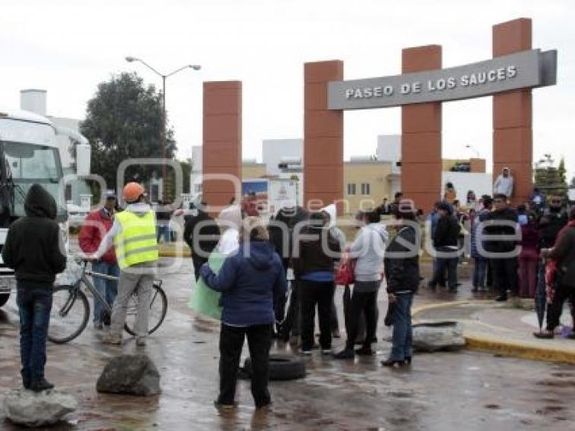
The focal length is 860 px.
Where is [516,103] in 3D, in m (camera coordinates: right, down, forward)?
(6.83, -3.34, 25.73)

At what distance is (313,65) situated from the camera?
32.7m

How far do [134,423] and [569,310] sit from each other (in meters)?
9.63

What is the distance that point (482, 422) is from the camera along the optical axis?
746 centimetres

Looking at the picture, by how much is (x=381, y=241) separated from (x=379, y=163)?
69926mm

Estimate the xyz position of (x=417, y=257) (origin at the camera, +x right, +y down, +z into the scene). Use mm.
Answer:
(1524, 496, 10063)

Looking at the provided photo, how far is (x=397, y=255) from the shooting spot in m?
9.97

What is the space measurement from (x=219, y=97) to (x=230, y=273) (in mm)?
29102

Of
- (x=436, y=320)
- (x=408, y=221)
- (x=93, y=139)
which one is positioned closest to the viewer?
(x=408, y=221)

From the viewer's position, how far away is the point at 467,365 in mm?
10284

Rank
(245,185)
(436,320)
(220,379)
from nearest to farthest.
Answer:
(220,379)
(436,320)
(245,185)

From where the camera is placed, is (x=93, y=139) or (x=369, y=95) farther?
(x=93, y=139)

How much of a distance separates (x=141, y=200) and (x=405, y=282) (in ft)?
11.7

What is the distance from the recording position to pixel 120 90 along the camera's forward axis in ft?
184

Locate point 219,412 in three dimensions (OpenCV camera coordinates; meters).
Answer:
(-0.61, 1.76, 7.67)

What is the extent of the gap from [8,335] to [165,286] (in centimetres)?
729

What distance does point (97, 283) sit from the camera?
40.3 feet

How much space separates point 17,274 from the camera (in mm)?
7624

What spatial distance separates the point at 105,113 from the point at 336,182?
27.7 meters

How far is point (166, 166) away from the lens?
180ft

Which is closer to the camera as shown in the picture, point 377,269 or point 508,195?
point 377,269

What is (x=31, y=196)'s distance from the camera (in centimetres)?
774

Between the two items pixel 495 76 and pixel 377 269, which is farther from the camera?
pixel 495 76
